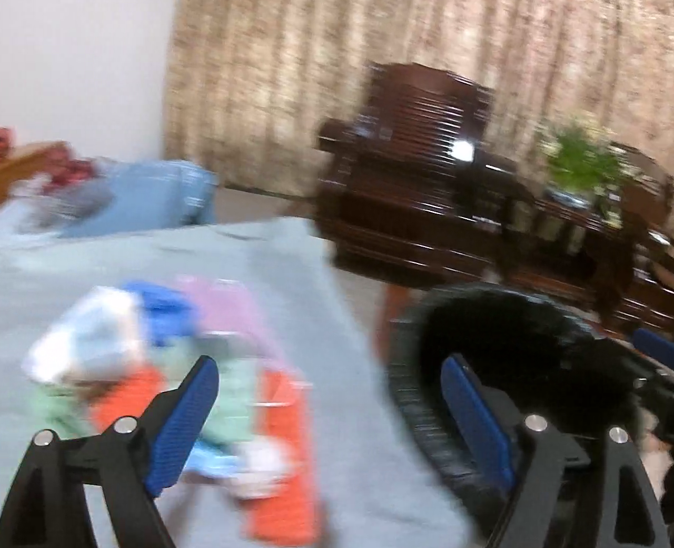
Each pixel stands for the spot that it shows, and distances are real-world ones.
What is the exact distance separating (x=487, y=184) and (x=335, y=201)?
0.614 metres

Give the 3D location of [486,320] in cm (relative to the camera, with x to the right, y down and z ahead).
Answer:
(20.9, 6.5, 41.5)

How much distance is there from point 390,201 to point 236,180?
55.22 inches

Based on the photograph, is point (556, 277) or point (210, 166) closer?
point (556, 277)

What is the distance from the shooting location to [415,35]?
1.457m

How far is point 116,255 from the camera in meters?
0.383

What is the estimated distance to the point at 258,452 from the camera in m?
0.171

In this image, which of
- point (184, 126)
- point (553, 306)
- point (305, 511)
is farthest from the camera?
point (184, 126)

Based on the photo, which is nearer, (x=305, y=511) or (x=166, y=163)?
(x=305, y=511)

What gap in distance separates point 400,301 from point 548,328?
89.7 cm

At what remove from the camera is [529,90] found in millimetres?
1417

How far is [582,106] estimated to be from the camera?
135.9cm

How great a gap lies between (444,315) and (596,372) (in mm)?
242

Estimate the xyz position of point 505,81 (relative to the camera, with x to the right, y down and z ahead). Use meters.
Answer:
(1.009, -1.129, 1.471)

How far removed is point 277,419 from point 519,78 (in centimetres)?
206.7

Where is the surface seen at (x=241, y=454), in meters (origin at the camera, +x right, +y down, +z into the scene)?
(-0.057, 0.110, 0.168)

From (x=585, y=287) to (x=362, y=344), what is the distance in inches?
67.04

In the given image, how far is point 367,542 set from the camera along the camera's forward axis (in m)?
0.159

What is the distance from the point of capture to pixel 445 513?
0.173m

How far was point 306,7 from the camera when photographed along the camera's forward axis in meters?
1.537

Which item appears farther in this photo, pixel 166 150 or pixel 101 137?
pixel 166 150

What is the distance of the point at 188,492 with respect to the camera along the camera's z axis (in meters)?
0.171

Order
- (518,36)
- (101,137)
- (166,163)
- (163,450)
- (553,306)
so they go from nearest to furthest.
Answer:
(163,450) < (553,306) < (166,163) < (518,36) < (101,137)
